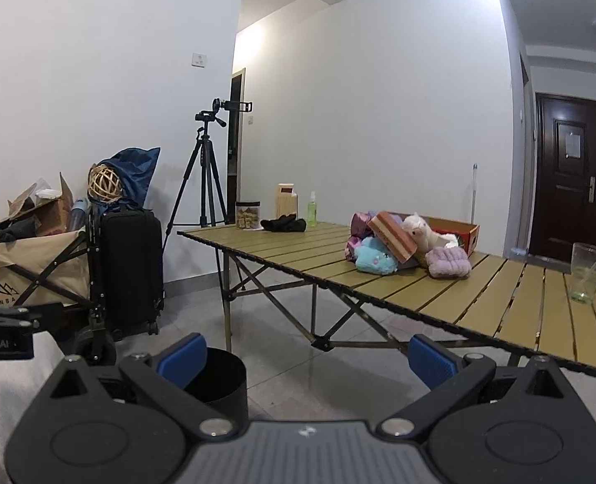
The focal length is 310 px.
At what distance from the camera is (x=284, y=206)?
115.4cm

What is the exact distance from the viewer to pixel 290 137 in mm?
2873

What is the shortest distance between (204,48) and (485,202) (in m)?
1.93

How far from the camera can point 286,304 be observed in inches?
64.28

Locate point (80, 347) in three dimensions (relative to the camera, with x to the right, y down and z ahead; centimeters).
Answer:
(-76.4, 34.9, 83.5)

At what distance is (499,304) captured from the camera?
41.6 cm

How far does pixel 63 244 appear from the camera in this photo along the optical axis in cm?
81.1

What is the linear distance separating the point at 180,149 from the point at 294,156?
4.782ft

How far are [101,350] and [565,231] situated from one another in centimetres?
436.4

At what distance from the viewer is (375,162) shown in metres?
2.21

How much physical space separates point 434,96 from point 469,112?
0.917 ft

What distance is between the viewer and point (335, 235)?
0.94 meters

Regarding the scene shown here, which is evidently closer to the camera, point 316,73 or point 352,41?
point 352,41

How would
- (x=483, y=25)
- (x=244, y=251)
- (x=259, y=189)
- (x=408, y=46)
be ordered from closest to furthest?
1. (x=244, y=251)
2. (x=483, y=25)
3. (x=408, y=46)
4. (x=259, y=189)

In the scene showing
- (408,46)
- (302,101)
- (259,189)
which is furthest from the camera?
(259,189)

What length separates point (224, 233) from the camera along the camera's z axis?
37.47 inches

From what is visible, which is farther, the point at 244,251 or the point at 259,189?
the point at 259,189

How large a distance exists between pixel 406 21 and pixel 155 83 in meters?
1.82

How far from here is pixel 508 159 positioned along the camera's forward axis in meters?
1.50

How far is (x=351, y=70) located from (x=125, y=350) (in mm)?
2469

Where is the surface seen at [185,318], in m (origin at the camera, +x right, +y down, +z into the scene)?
(-0.553, 0.369, 1.412)

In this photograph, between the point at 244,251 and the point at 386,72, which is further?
the point at 386,72

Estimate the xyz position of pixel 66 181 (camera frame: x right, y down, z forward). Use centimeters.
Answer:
(-112.1, -31.3, 117.4)
